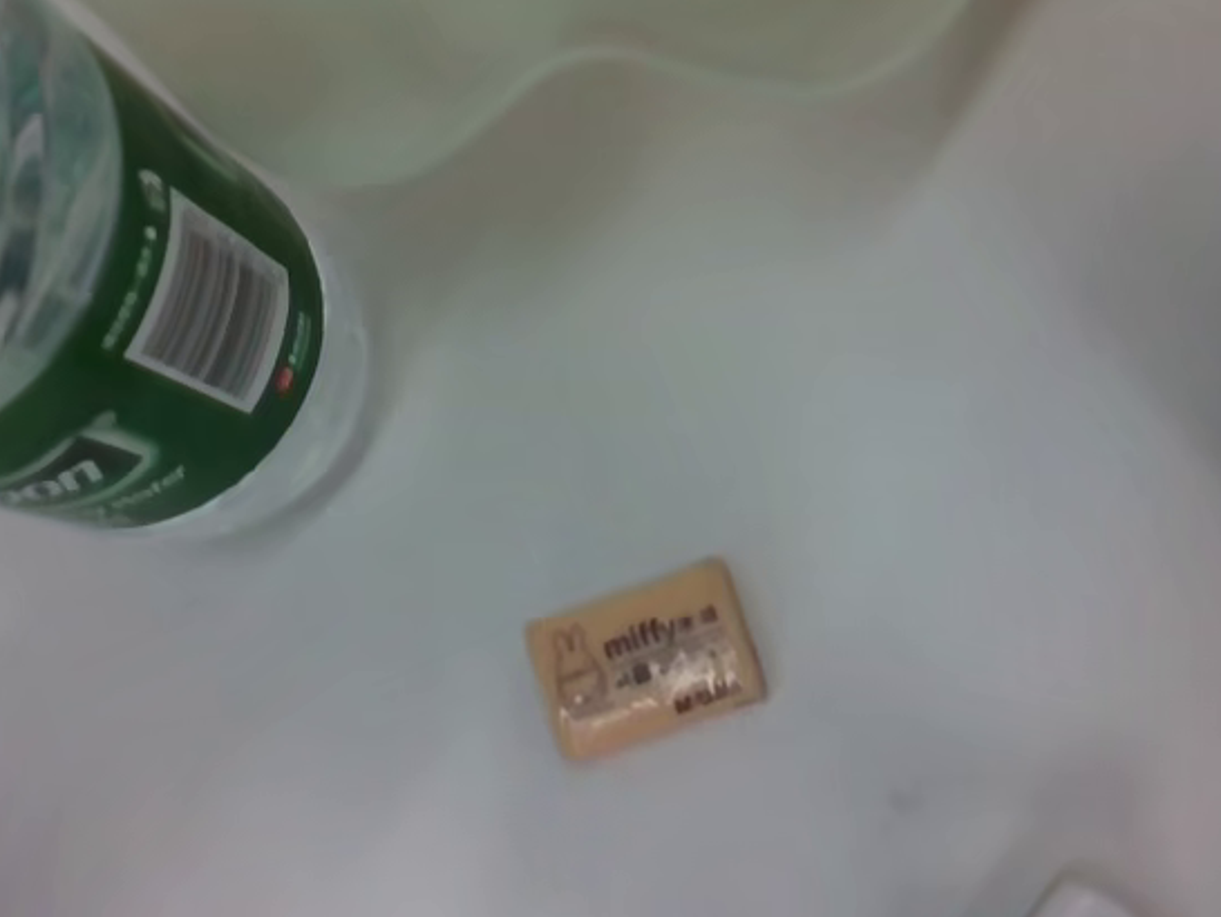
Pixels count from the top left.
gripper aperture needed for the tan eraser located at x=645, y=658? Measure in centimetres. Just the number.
2.2
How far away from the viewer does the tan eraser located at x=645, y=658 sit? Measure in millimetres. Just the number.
199
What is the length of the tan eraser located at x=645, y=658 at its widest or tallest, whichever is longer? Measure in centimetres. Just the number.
3.2
